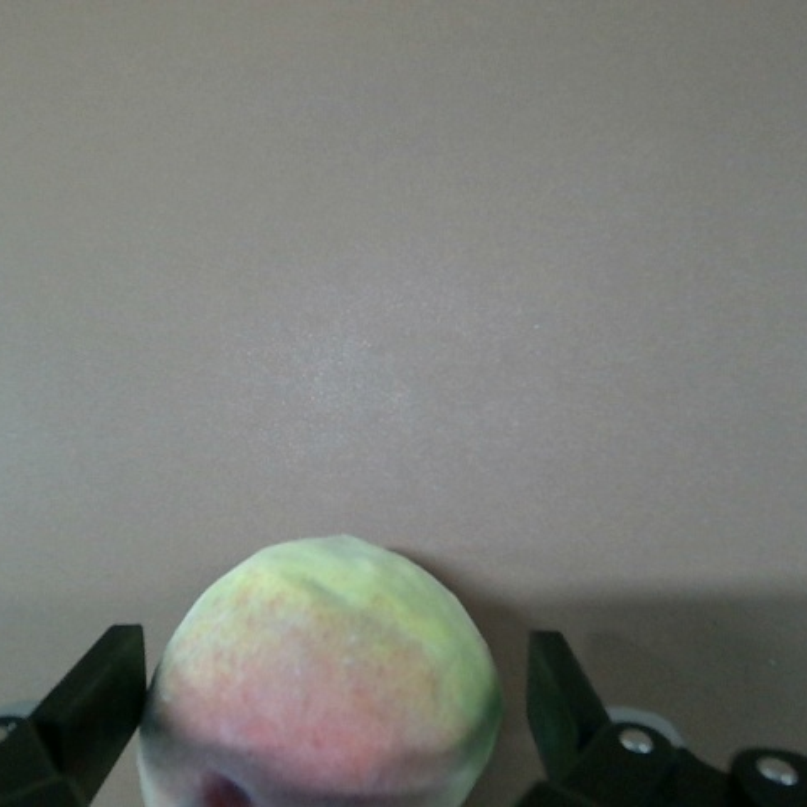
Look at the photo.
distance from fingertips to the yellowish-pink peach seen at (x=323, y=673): 43 mm
